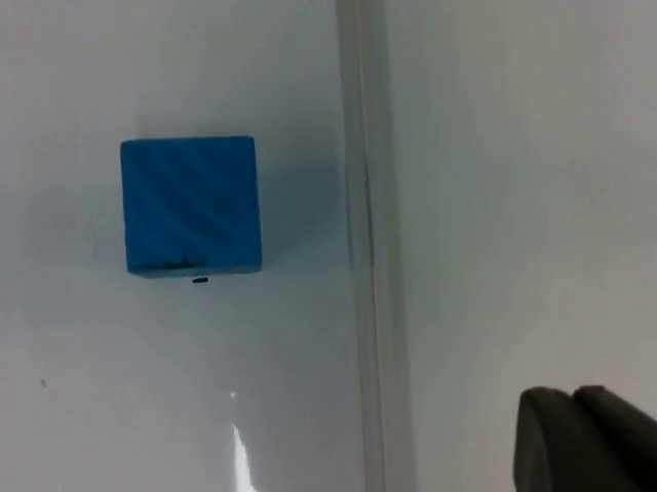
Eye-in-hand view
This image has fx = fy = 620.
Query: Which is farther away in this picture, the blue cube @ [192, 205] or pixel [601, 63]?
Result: It would be pixel [601, 63].
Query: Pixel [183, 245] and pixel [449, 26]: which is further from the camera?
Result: Pixel [449, 26] is further.
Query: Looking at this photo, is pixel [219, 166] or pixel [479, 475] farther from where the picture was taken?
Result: It would be pixel [479, 475].
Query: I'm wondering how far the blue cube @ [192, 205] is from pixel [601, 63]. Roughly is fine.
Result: The distance is about 22 centimeters.
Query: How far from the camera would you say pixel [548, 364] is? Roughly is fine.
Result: 29 centimeters.
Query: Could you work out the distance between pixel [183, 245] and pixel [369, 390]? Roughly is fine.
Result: approx 11 centimeters
